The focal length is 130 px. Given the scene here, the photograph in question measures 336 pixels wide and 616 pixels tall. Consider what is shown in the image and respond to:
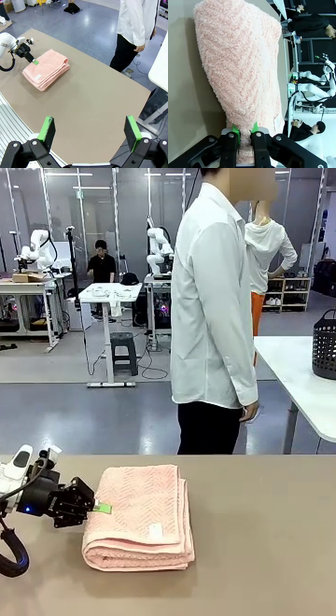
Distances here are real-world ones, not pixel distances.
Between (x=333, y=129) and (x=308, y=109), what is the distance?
1.328 meters

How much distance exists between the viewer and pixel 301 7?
2.703 meters

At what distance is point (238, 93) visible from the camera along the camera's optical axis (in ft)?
0.381

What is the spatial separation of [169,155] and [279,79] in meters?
0.525

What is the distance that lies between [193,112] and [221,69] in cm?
5.9

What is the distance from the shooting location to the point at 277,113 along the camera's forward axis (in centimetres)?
23.1

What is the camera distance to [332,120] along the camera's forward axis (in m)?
3.634

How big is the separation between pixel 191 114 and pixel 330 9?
466.7 centimetres

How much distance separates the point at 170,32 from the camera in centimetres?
9.6

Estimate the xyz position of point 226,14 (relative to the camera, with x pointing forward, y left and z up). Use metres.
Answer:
(0.101, 0.022, 0.062)

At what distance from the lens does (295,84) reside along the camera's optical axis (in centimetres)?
176.8

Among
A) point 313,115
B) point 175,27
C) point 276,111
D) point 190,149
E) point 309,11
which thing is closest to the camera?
point 190,149

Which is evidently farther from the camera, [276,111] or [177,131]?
[276,111]

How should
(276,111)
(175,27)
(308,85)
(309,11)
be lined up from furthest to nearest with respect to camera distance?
1. (309,11)
2. (308,85)
3. (276,111)
4. (175,27)

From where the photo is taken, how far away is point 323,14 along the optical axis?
3.212 metres

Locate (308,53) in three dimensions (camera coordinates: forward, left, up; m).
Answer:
(3.954, -1.950, 1.058)

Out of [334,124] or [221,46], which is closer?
[221,46]

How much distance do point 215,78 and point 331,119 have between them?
4.735m

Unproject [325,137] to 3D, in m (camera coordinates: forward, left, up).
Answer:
(3.067, -2.182, -1.551)

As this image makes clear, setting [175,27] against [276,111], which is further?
[276,111]

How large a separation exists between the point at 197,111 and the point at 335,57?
446.7 centimetres

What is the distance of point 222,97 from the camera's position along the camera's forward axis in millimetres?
116

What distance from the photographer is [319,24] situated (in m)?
1.516
